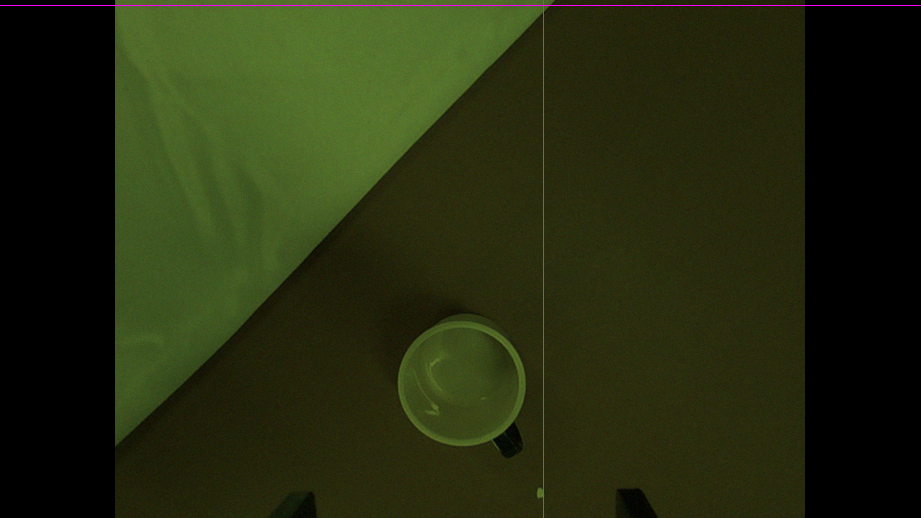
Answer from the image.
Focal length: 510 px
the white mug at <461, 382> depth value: 46.2 centimeters
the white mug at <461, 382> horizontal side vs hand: Left
